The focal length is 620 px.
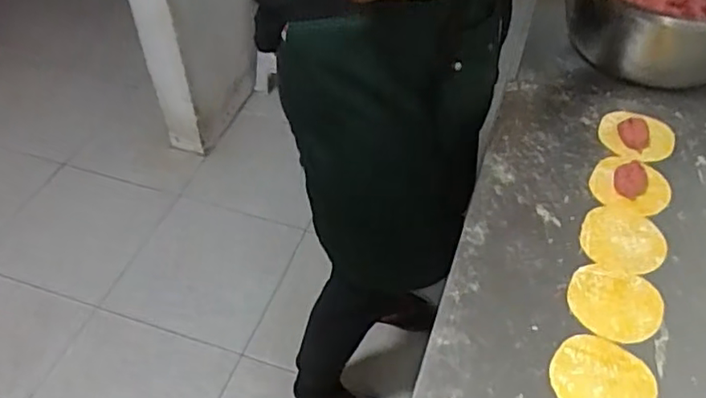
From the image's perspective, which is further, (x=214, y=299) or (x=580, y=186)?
(x=214, y=299)

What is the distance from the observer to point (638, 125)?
0.709 metres

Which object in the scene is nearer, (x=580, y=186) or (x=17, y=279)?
(x=580, y=186)

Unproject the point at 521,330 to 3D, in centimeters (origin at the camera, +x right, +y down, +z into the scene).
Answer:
(15.0, 11.7, 55.1)

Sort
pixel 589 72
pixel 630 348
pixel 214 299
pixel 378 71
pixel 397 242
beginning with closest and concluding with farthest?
pixel 630 348 → pixel 378 71 → pixel 589 72 → pixel 397 242 → pixel 214 299

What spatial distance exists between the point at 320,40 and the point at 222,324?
88.8 centimetres

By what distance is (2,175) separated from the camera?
1.686 meters

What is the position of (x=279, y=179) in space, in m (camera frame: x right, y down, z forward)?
(-0.198, -0.052, 1.661)

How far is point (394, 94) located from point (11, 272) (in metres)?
1.227

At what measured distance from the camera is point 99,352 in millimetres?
1377

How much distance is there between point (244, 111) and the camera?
1861mm

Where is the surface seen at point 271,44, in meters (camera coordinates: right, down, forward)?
(-0.107, -0.202, 0.813)

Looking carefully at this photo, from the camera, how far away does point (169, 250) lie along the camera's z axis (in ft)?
5.078

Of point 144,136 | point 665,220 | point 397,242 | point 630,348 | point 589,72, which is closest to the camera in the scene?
point 630,348

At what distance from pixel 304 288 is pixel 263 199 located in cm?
32.4

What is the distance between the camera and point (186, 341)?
139.6cm

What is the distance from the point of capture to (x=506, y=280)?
1.951 ft

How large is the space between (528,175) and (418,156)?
19.8cm

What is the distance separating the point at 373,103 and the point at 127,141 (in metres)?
1.236

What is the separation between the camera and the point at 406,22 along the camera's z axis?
63.6 cm

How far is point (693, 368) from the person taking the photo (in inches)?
20.87

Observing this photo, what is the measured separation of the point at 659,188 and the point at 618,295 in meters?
0.150

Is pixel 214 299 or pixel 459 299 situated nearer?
pixel 459 299
